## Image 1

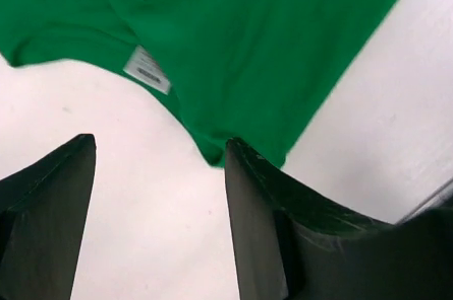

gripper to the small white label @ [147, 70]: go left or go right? left
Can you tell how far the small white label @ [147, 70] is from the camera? ~27.6cm
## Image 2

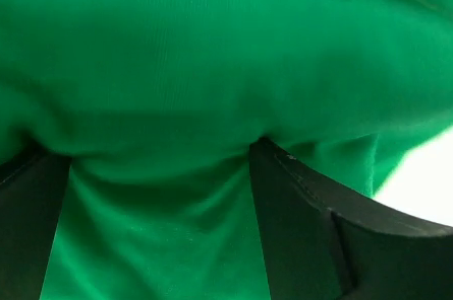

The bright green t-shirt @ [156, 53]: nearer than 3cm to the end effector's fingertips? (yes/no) no
